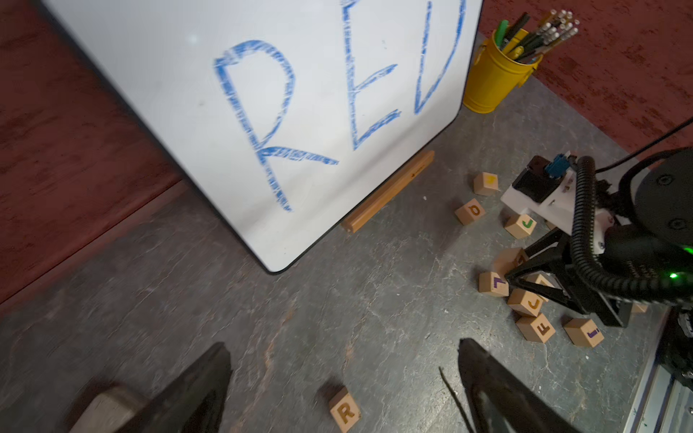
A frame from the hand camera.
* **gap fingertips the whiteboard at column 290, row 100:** 189 millimeters
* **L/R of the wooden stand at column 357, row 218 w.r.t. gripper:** Right
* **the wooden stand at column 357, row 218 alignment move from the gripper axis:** Right by 20 millimeters, down by 76 millimeters
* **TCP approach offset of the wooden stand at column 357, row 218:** 250 millimeters
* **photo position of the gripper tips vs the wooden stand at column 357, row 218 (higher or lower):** Lower
